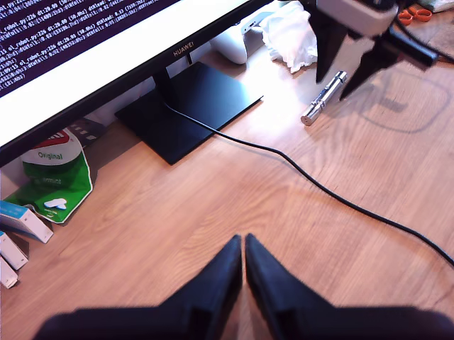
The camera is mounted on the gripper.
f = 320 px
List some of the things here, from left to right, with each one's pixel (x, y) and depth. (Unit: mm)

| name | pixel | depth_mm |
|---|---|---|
| small white box | [8, 278] | 362 |
| small white box | [9, 251] | 363 |
| small white box | [15, 217] | 367 |
| green plastic bag | [57, 169] | 456 |
| black computer monitor | [61, 61] | 332 |
| white game controller | [230, 43] | 565 |
| crumpled white tissue | [289, 37] | 538 |

